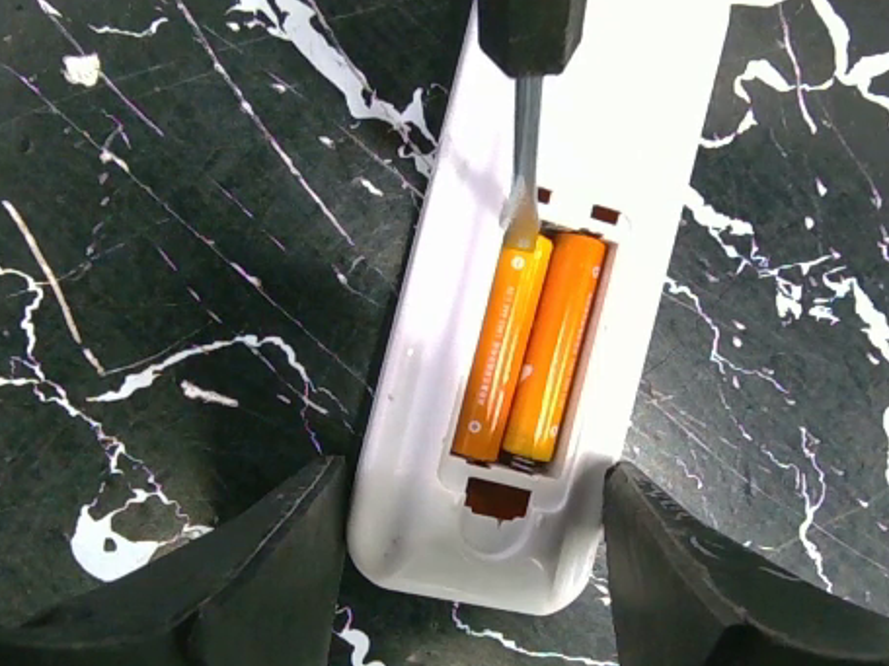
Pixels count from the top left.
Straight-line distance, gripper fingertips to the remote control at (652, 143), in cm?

7.3

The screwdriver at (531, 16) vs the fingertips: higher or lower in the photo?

higher

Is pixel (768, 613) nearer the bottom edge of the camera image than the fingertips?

yes

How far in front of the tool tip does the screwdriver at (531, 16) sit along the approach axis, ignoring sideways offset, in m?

0.011

